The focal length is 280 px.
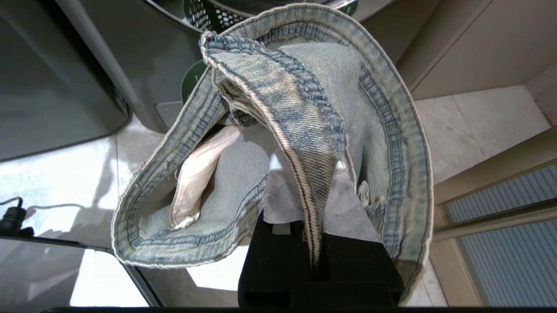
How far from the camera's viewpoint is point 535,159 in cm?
43.2

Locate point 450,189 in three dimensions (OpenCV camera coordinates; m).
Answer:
(0.363, 0.067, 0.597)

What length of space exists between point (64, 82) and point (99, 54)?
0.108 metres

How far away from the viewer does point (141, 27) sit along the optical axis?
42.8 cm

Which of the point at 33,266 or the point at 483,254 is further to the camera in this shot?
the point at 483,254

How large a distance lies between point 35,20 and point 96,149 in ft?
1.152

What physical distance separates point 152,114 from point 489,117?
97.8 centimetres

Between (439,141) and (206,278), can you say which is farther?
(439,141)

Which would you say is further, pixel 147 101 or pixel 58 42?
pixel 147 101

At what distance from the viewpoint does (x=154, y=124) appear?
0.686 m

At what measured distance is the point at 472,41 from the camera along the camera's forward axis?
643mm

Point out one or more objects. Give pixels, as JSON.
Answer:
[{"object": "jeans", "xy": [305, 121]}]

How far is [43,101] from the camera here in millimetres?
535

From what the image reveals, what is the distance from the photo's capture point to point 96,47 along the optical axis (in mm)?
457

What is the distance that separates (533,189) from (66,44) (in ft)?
2.612

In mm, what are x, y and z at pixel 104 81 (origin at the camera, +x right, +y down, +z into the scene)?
(-372, -162, 595)

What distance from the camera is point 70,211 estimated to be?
2.097 feet

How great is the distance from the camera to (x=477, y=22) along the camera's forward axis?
58.8cm
